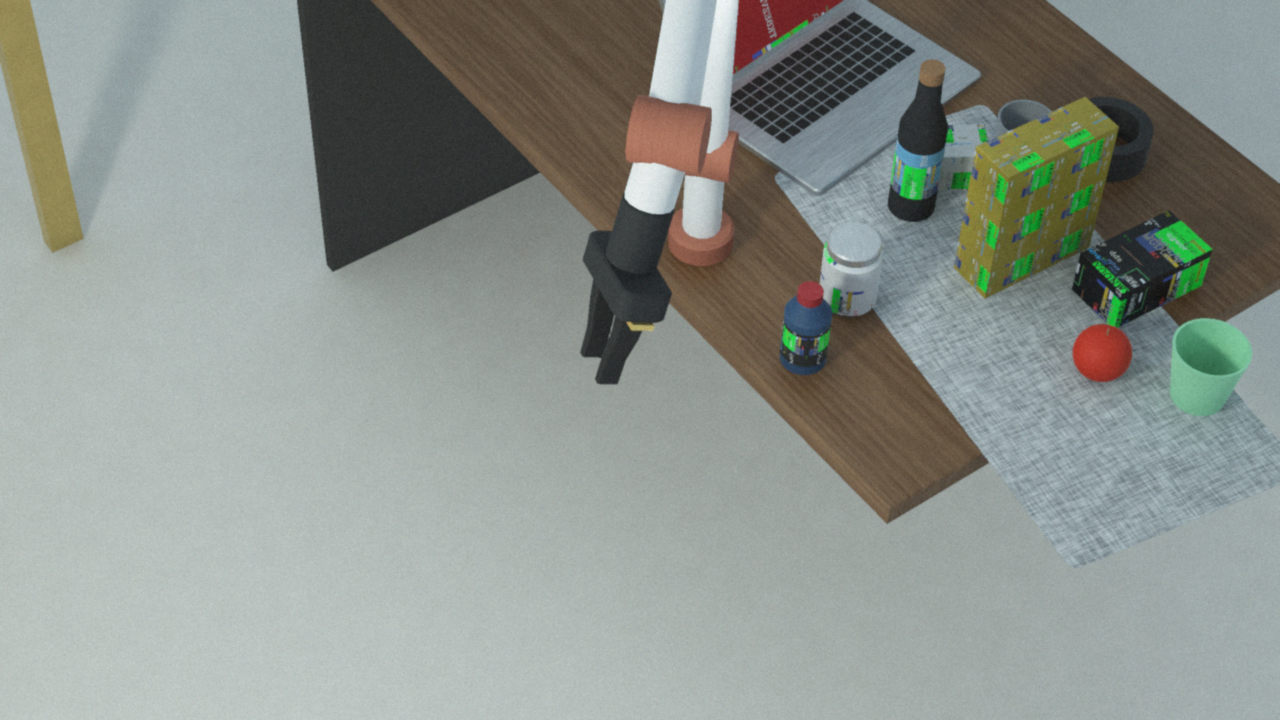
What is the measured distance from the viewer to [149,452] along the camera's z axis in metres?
3.553

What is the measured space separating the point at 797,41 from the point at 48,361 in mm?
1365

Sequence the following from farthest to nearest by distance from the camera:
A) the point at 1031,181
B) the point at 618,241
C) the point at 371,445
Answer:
the point at 371,445 → the point at 1031,181 → the point at 618,241

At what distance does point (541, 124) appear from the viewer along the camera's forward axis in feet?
9.821

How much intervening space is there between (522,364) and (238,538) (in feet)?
1.795

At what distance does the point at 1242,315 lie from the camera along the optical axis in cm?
380.1

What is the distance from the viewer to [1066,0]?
4327 millimetres

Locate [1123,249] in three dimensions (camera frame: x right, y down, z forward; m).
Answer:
(0.585, -0.134, 2.774)

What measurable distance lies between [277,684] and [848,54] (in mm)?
1200

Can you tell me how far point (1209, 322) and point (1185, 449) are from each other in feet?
0.500

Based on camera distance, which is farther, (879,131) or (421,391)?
(421,391)

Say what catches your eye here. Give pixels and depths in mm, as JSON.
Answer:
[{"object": "bottle", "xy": [806, 330], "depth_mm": 2658}]

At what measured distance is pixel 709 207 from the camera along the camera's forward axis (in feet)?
9.104

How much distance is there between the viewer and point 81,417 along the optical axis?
3.596m

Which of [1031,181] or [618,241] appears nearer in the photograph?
[618,241]

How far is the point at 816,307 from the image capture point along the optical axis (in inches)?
104.38

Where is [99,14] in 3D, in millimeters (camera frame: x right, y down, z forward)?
(-998, -638, 4233)

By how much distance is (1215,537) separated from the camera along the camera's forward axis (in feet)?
11.463
